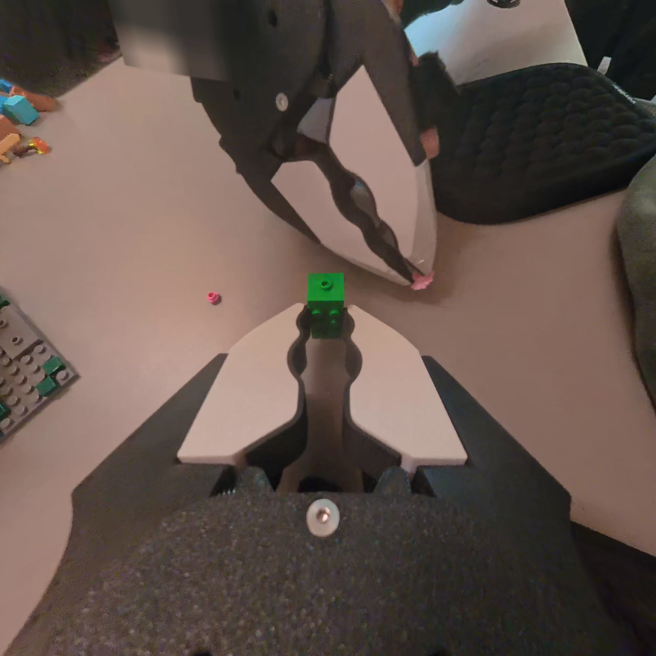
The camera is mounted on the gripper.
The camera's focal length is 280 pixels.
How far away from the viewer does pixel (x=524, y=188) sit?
0.18 m
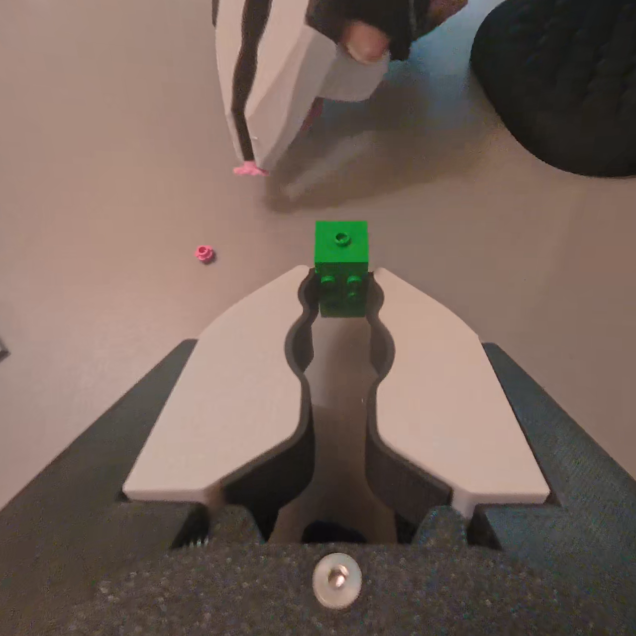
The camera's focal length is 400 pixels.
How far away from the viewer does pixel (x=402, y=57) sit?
0.16 m
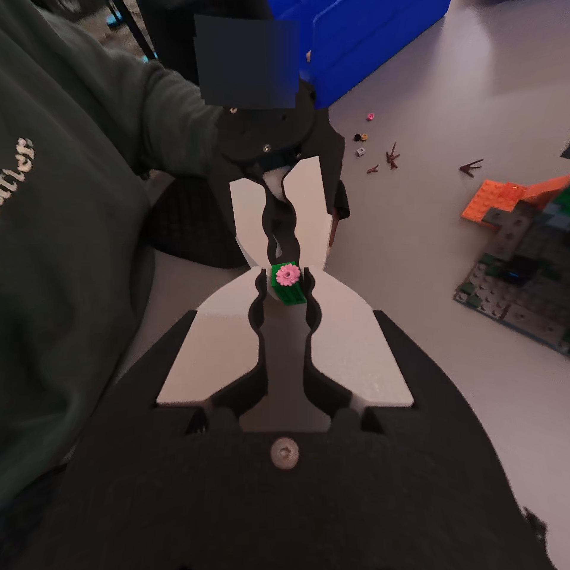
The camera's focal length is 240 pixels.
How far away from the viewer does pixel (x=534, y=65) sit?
0.28 m
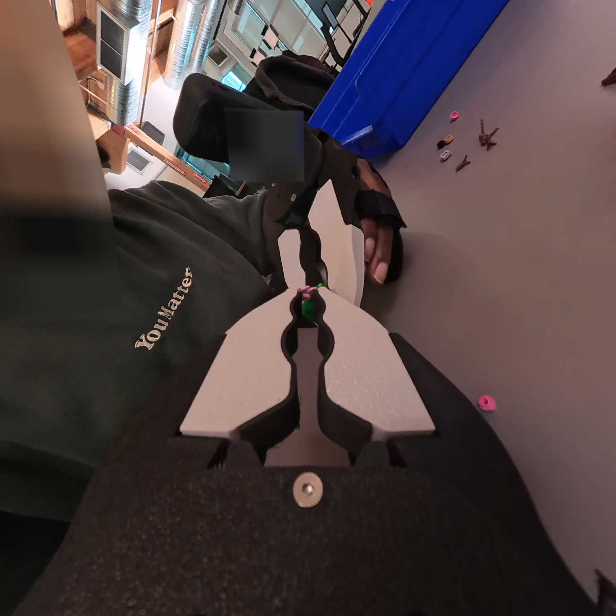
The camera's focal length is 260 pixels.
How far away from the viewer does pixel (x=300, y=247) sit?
0.19 m
